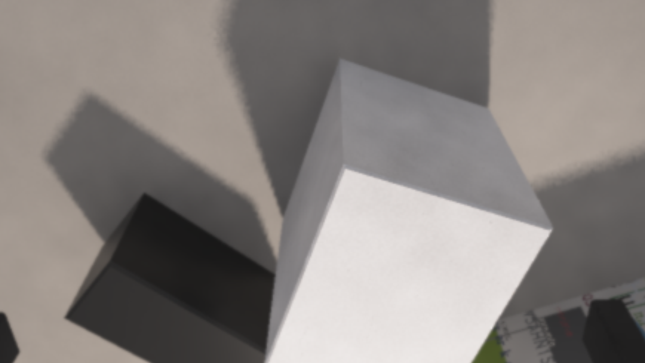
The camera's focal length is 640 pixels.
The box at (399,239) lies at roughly 173 millimeters from the camera.
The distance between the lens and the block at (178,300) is 231 millimeters.
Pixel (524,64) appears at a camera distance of 236 millimeters.
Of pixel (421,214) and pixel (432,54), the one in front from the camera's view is pixel (421,214).
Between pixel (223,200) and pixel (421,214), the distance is 118 millimeters.
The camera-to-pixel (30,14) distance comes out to 231 millimeters.
